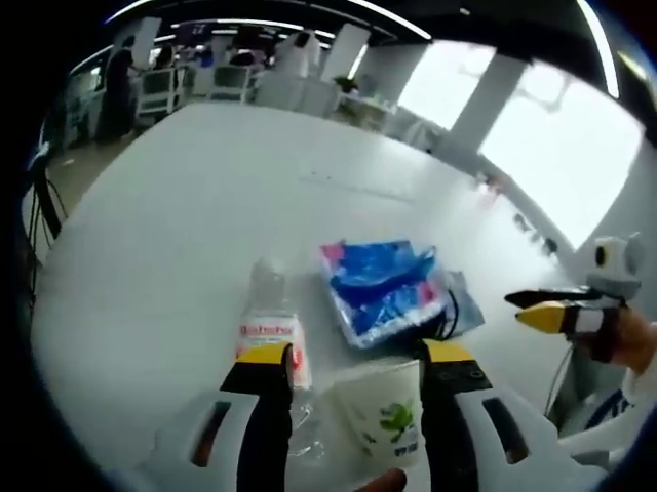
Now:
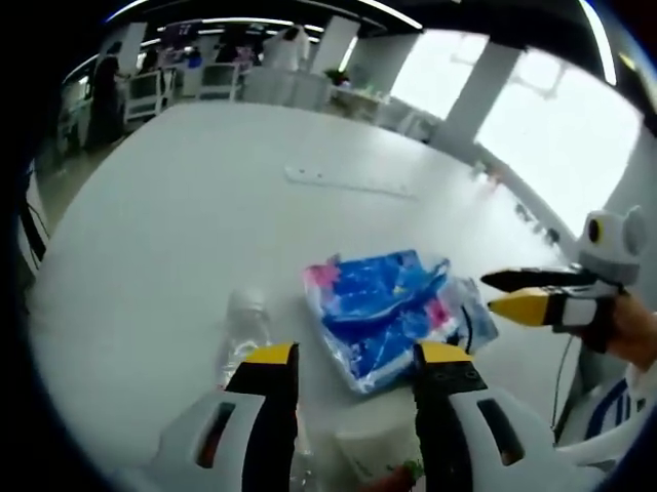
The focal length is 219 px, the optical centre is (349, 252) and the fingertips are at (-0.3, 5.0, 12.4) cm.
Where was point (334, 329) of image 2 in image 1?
[341, 291]
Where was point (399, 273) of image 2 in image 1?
[395, 256]
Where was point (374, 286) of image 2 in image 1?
[373, 264]
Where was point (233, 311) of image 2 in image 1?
[257, 273]
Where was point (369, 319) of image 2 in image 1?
[368, 286]
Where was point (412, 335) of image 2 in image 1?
[403, 306]
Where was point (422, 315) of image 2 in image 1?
[412, 291]
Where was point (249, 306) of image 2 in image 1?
[271, 270]
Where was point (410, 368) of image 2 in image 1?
[402, 332]
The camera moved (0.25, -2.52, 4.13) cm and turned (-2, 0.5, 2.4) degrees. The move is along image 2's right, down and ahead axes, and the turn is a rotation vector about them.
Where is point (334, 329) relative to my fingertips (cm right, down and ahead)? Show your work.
Same point in image 1: (341, 291)
Lens distortion: too large to triangulate
Depth by eye ≈ 13.9 cm
Right of the camera ≈ -1.0 cm
Down from the camera ≈ 5.2 cm
From the fingertips = (right, down, depth) - fingertips = (-1.0, 5.2, 13.9) - (-0.3, 5.0, 12.4) = (-0.7, 0.2, 1.5) cm
Between the fingers? maybe
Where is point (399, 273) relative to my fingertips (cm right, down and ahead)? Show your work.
Same point in image 1: (395, 256)
Lens distortion: small
Corrected for the turn = (395, 256) rotated by (2, -0.5, -2.4) degrees = (393, 246)
Shift in y = 246 - 273 = -27 px
Pixels from centre = 246 - 252 = -6 px
Depth = (focal length × move down - pixels from centre × move ahead) / shift = (219 × (-2.52) - (-6) × 4.13) / (-27) = (-551.88 - (-24.78)) / (-27) = -527.1 / (-27) = 19.5 cm
Right of the camera ≈ 4.6 cm
Down from the camera ≈ 1.9 cm
From the fingertips = (right, down, depth) - fingertips = (4.6, 1.9, 19.5) - (-0.3, 5.0, 12.4) = (4.9, -3.1, 7.1) cm
Between the fingers? no
